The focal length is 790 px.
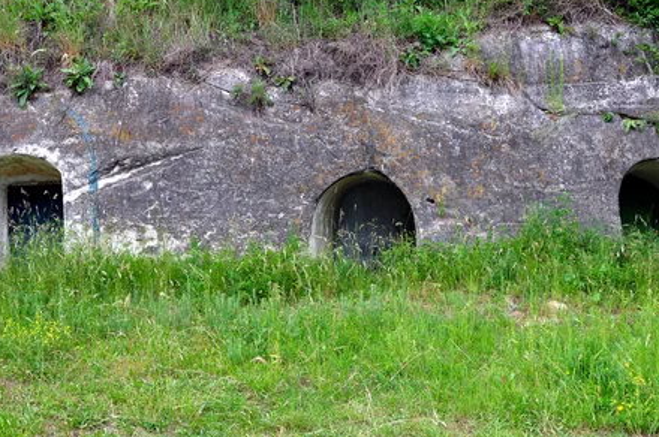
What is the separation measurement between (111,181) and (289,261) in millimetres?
2089

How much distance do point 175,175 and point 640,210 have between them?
5269mm

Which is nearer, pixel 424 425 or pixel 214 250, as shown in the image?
pixel 424 425

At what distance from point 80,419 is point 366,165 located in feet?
13.5

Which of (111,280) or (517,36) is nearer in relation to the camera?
(111,280)

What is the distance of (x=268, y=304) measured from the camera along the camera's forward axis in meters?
6.43

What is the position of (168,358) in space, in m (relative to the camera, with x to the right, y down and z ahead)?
(-1.08, 0.94, 5.34)

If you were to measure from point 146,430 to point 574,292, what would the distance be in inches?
152

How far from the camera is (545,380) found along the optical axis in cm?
488

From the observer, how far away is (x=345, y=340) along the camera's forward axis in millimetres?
5633

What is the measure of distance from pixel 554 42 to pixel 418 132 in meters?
1.83

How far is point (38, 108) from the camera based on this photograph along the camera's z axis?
8.10 meters

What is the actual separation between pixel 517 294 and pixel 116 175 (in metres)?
4.05

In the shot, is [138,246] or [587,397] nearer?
[587,397]

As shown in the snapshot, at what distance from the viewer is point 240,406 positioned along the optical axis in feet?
15.6

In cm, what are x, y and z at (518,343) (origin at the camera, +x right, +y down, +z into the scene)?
(130, 86, 541)

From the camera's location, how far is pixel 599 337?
5.36 m

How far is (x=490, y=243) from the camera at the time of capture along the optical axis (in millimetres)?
7498

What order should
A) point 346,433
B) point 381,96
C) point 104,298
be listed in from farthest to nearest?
1. point 381,96
2. point 104,298
3. point 346,433

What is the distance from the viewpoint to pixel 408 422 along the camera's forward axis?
14.7 ft

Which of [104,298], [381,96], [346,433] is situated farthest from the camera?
[381,96]

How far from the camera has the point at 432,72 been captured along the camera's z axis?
8.16 meters

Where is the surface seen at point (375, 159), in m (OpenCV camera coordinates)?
(0.45, -0.58, 7.87)
